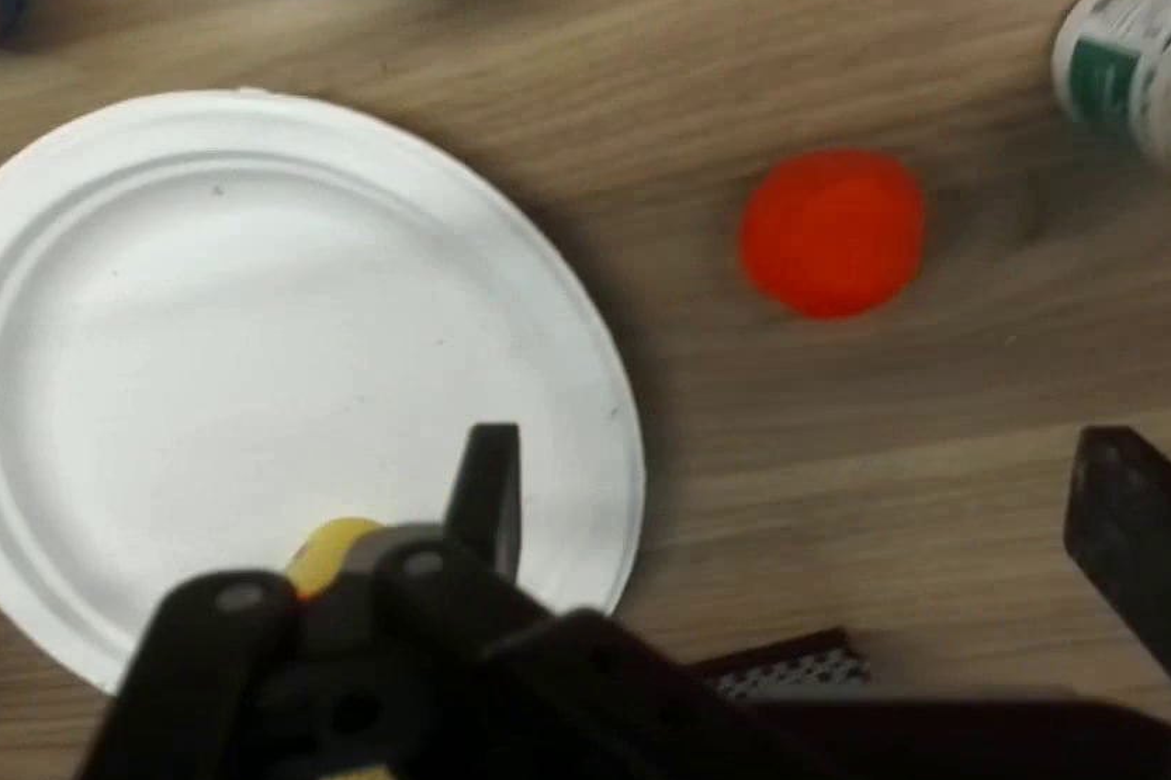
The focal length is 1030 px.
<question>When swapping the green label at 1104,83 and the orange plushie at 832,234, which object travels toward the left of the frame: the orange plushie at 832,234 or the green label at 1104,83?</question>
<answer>the green label</answer>
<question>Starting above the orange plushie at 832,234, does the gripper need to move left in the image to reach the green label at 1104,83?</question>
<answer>no</answer>
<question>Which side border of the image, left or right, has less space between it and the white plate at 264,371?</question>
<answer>left</answer>
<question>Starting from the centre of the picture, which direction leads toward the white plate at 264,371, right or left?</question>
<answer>left</answer>
